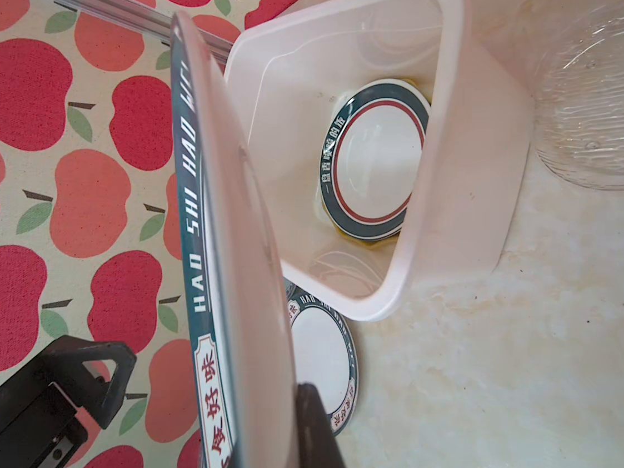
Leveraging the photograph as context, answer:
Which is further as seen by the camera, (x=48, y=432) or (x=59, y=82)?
(x=59, y=82)

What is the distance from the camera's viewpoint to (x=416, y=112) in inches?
16.15

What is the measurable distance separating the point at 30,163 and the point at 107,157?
0.12m

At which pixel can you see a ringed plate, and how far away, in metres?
[375,164], 0.462 metres

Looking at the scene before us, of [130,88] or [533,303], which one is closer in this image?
[533,303]

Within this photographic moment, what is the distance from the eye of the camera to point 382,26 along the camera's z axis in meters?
0.32

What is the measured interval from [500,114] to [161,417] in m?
0.78

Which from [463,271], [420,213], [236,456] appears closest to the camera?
[236,456]

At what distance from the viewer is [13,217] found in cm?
58.5

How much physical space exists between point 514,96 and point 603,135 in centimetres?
7.3

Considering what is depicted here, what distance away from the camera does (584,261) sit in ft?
1.08

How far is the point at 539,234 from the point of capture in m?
0.35

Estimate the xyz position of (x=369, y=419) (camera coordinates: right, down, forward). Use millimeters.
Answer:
(68, 208, 487)

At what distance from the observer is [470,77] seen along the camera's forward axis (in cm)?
25.6

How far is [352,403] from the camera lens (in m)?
0.49

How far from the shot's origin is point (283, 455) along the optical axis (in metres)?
0.07

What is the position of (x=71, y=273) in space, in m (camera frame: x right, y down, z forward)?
(-0.434, 0.064, 0.647)

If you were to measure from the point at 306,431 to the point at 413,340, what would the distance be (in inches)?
15.37
